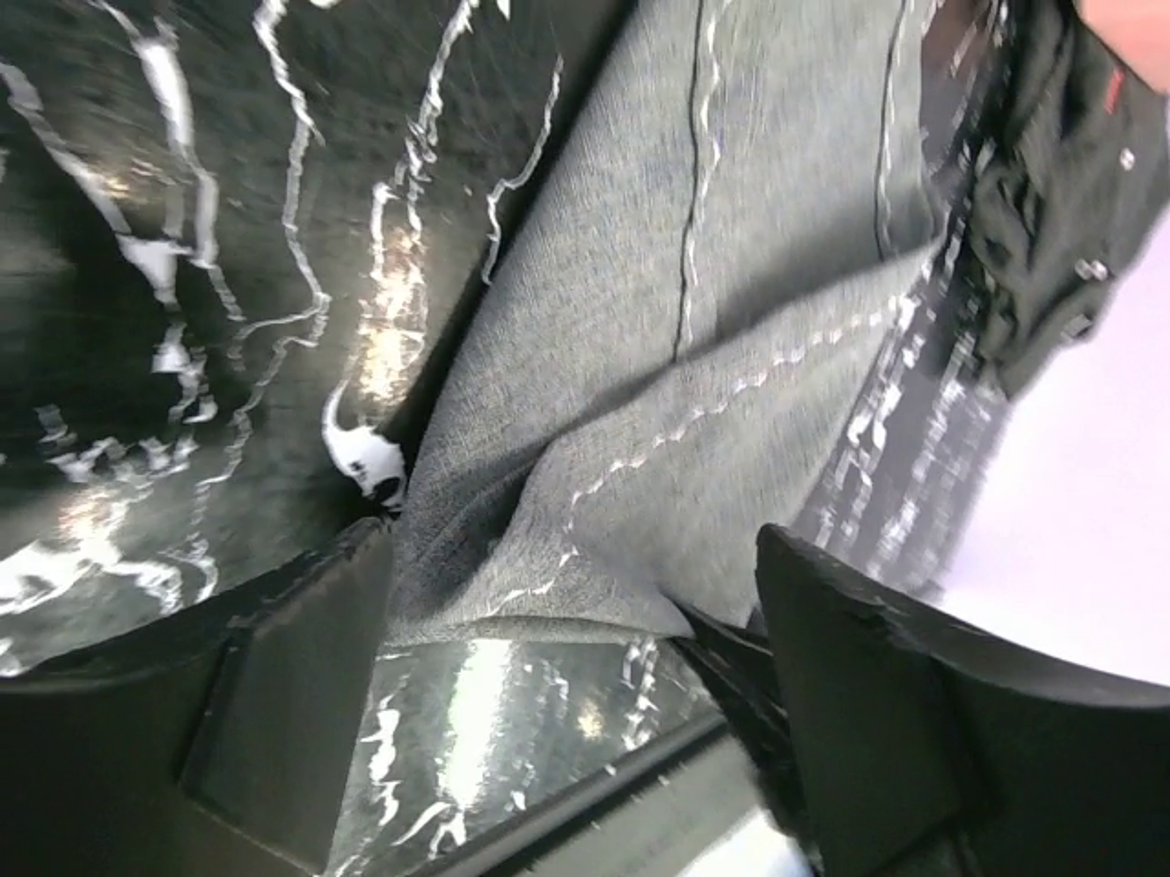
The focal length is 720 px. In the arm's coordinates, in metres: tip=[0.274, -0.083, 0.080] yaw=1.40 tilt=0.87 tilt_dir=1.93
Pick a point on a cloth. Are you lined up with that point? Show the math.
Cloth: at (664, 360)
Going straight down, the gripper lands at: (392, 431)
Offset right in the image ≈ 0.106 m
Offset up in the image ≈ -0.005 m, after correcting for the viewing angle (in raw pixels, the point is above the landing spot)
Image right, in the arm's axes = (cos(yaw), sin(yaw)) = (cos(1.40), sin(1.40)) = (0.170, 0.985)
Image up, in the arm's axes = (-sin(yaw), cos(yaw)) = (-0.985, 0.170)
Move = offset right × image right + offset up × image up = 0.106 × (0.170, 0.985) + (-0.005) × (-0.985, 0.170) = (0.023, 0.104) m
New position = tip + move = (0.274, -0.083) + (0.023, 0.104) = (0.297, 0.021) m
Length of the move = √(0.023² + 0.104²) = 0.107 m
Lined up (within 0.02 m)? 0.107 ≥ 0.02, so no
